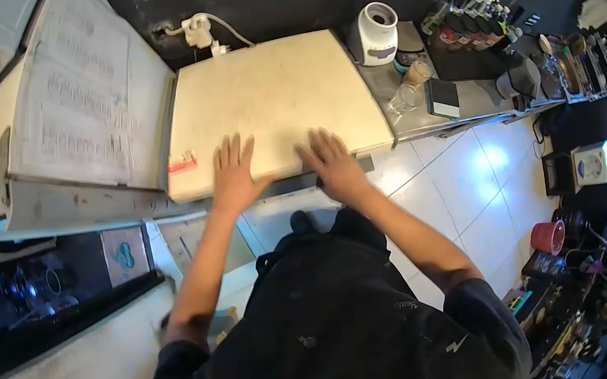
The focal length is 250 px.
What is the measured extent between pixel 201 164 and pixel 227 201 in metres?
0.145

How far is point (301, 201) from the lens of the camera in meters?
1.468

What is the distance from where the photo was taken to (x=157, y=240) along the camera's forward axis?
1.430 metres

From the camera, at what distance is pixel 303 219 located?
4.645 ft

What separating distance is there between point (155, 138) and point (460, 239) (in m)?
1.892

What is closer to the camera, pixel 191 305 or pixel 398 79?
pixel 191 305

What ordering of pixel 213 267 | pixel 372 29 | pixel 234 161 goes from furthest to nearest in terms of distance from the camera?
pixel 372 29, pixel 234 161, pixel 213 267

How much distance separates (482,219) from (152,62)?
2.203 metres

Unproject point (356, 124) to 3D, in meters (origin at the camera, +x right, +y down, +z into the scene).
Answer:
(0.121, -0.144, 0.541)

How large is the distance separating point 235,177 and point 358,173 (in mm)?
248

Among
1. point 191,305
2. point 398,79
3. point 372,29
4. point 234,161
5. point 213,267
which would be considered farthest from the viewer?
point 398,79

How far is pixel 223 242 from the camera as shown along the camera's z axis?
44.8 cm

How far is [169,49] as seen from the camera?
0.652m

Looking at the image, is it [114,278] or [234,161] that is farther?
[114,278]

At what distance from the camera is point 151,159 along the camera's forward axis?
21.77 inches

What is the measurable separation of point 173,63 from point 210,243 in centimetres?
69.4

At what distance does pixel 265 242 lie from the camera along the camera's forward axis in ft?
4.858

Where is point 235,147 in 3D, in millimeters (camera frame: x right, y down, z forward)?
(-149, -93, 533)

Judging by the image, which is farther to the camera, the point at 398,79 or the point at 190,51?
the point at 398,79

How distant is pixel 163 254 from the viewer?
1.412 metres

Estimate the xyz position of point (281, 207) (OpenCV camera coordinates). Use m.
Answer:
(-0.127, 0.104, 1.450)

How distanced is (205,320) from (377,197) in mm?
394

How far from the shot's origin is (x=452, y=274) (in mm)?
349
